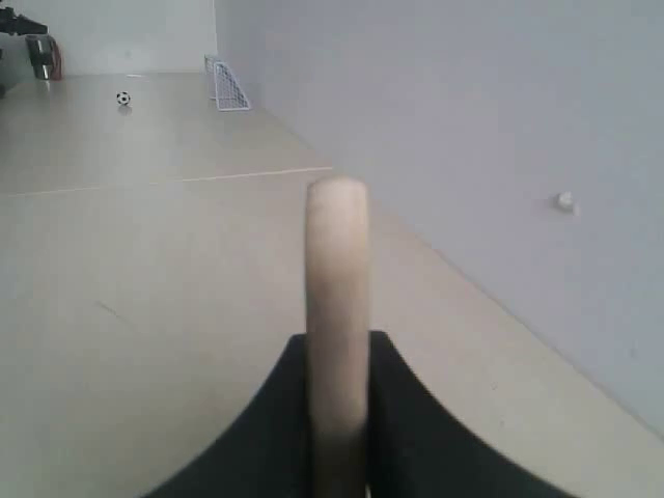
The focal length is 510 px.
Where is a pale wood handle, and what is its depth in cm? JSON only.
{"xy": [337, 218], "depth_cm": 8.2}
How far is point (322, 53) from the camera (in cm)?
85.7
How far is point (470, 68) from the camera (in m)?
0.482
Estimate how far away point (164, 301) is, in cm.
48.9
